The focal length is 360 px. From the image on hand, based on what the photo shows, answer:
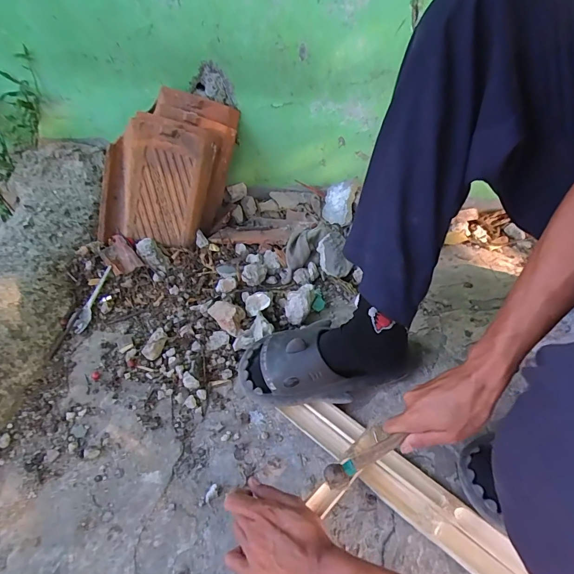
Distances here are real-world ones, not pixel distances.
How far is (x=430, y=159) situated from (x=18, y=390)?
2.389ft

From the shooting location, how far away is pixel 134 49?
2.460ft

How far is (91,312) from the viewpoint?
28.53 inches

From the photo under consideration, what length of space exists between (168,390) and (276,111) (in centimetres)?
62.2

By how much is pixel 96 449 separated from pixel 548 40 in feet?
2.50

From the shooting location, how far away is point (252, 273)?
0.74 metres

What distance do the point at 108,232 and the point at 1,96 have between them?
47.7 cm

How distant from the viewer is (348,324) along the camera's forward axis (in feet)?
1.84

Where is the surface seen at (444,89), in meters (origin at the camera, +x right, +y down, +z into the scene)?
(0.170, -0.213, 0.387)

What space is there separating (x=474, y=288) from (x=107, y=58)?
3.015ft

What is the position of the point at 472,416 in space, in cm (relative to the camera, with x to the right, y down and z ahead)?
(20.9, 14.6, 40.5)

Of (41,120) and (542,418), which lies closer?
(542,418)

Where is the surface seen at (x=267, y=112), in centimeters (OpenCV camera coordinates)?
(-4.4, -39.1, 80.4)

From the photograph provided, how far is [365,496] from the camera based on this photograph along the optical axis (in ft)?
1.63

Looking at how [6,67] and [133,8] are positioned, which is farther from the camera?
[6,67]

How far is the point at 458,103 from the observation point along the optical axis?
389 mm

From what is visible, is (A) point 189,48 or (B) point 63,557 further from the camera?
(A) point 189,48

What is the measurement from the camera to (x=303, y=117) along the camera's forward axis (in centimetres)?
79.5

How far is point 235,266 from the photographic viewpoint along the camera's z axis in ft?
2.54

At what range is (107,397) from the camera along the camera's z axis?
60.9 centimetres

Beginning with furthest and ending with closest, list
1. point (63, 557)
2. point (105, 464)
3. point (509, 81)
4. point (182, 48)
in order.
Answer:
1. point (182, 48)
2. point (105, 464)
3. point (63, 557)
4. point (509, 81)

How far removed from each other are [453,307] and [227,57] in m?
0.68

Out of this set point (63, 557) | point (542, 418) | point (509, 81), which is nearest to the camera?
point (542, 418)
